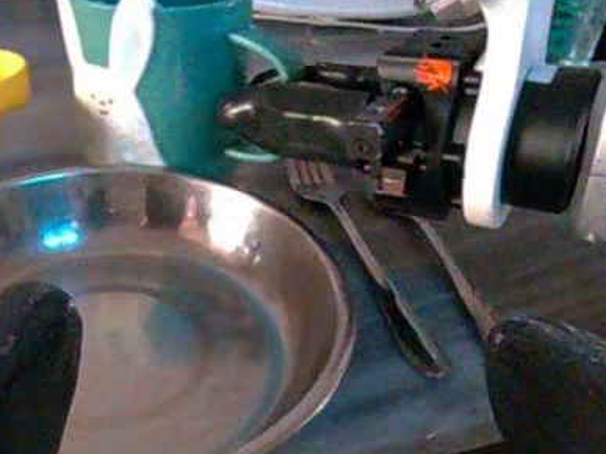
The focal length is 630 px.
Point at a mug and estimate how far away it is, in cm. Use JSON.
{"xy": [160, 32], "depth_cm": 23.2}
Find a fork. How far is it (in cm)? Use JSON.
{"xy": [312, 180], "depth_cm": 31.4}
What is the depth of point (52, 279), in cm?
24.4
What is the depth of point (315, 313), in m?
0.216
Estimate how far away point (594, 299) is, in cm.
26.1
